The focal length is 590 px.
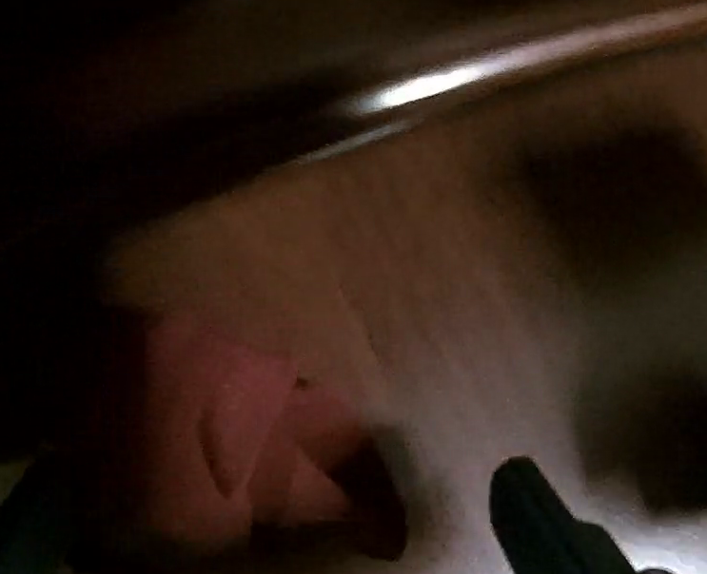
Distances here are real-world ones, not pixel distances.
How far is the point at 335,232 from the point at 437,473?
0.247ft

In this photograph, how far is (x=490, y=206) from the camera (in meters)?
0.181

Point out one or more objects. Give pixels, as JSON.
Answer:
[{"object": "wooden lip", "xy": [395, 96]}]

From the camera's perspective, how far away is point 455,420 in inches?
6.37

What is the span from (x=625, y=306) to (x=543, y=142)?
0.061 meters

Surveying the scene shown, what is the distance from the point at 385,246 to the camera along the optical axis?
173mm

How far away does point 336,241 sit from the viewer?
6.73 inches

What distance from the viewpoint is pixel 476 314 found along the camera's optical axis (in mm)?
171

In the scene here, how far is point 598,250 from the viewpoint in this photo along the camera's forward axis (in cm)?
18.0

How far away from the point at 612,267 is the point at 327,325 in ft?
0.311

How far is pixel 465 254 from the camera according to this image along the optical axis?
17.6 cm

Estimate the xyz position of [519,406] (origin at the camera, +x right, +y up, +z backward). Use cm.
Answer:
(4.9, -3.4, -16.5)

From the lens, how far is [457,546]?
152 mm

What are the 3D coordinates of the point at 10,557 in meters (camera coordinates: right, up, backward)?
(-0.055, -0.045, -0.077)
